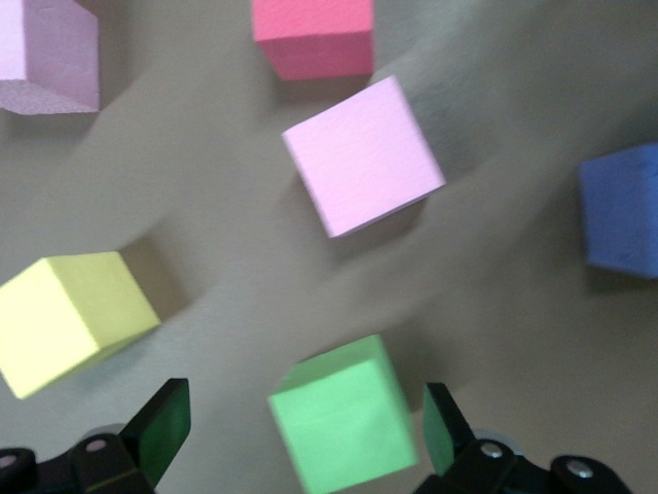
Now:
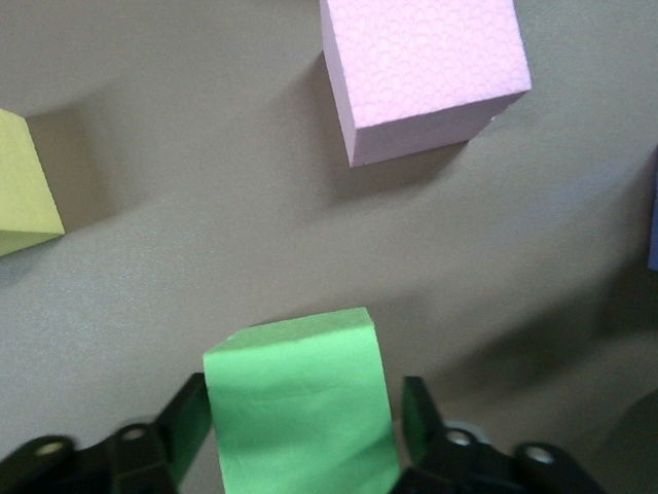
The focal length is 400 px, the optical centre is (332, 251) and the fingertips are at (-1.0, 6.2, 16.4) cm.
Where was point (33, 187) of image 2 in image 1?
[135, 299]
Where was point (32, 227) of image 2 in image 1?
[142, 328]
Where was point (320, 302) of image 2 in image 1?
[345, 336]
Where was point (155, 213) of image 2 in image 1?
[216, 296]
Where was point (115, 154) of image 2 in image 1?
[180, 262]
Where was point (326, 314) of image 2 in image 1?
[350, 345]
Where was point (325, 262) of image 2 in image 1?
[342, 307]
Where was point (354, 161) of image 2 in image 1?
[345, 234]
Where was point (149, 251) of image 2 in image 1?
[218, 323]
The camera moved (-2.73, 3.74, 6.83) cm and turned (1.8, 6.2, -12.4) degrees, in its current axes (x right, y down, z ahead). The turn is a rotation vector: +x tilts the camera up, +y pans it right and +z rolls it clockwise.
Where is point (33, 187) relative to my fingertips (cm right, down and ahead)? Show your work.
Same point in image 1: (135, 299)
Lens distortion: small
Without the rotation = (135, 299) rotated by (-1.8, -6.2, 12.4) degrees = (70, 264)
Shift in y = 264 - 187 = 77 px
Pixels from centre = 264 - 251 = 13 px
Depth = (focal length · move down - pixels from centre · move ahead) / shift = (400 · 3.74 - 13 · 6.83) / 77 = (1496 - 88.79) / 77 = 1407.21 / 77 = 18.3 cm
Right of the camera = (x - centre x) · depth / focal length = (33 - 332) · 18.3 / 400 = -13.7 cm
Down from the camera = (y - centre y) · depth / focal length = (187 - 251) · 18.3 / 400 = -2.9 cm
From the fingertips = (right, down, depth) - fingertips = (-13.7, -2.9, 18.3) - (-1.0, 6.2, 16.4) = (-12.7, -9.1, 1.9) cm
Between the fingers? no
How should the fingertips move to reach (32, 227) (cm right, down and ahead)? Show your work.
Same point in image 1: (142, 328)
Lens distortion: small
Without the rotation = (142, 328) rotated by (-1.8, -6.2, 12.4) degrees = (70, 296)
Shift in y = 296 - 227 = 69 px
Pixels from centre = 296 - 251 = 45 px
Depth = (focal length · move down - pixels from centre · move ahead) / shift = (400 · 3.74 - 45 · 6.83) / 69 = (1496 - 307.35) / 69 = 1188.65 / 69 = 17.2 cm
Right of the camera ≈ -13.1 cm
Down from the camera ≈ -1.0 cm
From the fingertips = (right, down, depth) - fingertips = (-13.1, -1.0, 17.2) - (-1.0, 6.2, 16.4) = (-12.1, -7.2, 0.8) cm
Between the fingers? no
